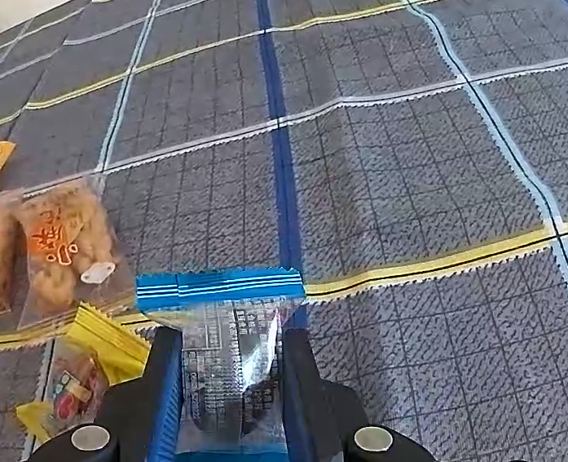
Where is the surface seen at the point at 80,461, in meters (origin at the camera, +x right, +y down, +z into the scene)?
(-0.031, 0.037, 0.069)

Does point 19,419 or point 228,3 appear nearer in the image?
point 19,419

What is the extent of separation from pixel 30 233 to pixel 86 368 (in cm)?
9.0

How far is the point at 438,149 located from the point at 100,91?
251 mm

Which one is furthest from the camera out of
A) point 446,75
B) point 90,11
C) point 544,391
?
point 90,11

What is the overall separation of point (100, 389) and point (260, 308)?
0.252 ft

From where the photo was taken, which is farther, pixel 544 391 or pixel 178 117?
pixel 178 117

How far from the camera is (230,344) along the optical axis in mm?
114

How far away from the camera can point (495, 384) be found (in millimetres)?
144

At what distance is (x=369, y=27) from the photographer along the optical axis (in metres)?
0.30

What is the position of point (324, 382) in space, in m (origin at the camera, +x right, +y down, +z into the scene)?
(0.009, 0.031, 0.099)

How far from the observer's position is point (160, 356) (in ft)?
0.34

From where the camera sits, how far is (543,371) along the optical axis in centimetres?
14.2

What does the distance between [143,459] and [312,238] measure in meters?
0.14

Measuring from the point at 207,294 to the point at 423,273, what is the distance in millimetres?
89

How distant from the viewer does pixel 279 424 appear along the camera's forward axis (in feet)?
0.38

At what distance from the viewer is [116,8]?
1.557ft

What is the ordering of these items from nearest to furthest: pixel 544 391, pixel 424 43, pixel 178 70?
pixel 544 391 < pixel 424 43 < pixel 178 70

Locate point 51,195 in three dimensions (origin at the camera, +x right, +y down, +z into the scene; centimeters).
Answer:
(-12.1, -1.8, 24.2)

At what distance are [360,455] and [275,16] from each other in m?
0.34

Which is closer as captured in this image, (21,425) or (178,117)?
(21,425)

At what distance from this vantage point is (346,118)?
0.805 ft

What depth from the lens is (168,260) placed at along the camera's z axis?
21.4 centimetres
